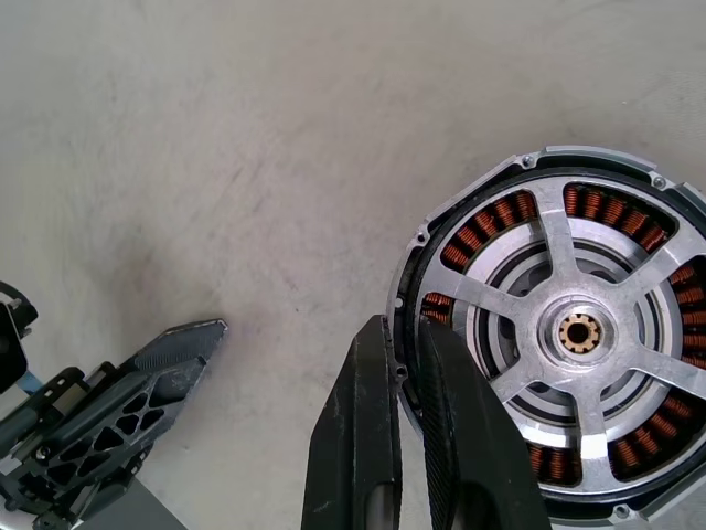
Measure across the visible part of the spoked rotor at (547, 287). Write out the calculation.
Real size ≈ 7.8 cm
Edge pixels: (547, 148), (547, 499)
Apparent size = 499 − 148 = 351 px
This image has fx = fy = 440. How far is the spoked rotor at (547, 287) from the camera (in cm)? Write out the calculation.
Distance = focal length × real size / apparent size = 440 × 7.8 / 351 = 9.8 cm
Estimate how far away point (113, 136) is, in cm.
25.5
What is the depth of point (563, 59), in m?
0.140
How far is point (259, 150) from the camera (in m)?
0.196
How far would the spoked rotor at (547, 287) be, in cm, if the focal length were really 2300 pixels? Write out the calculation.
Distance = focal length × real size / apparent size = 2300 × 7.8 / 351 = 51.1 cm
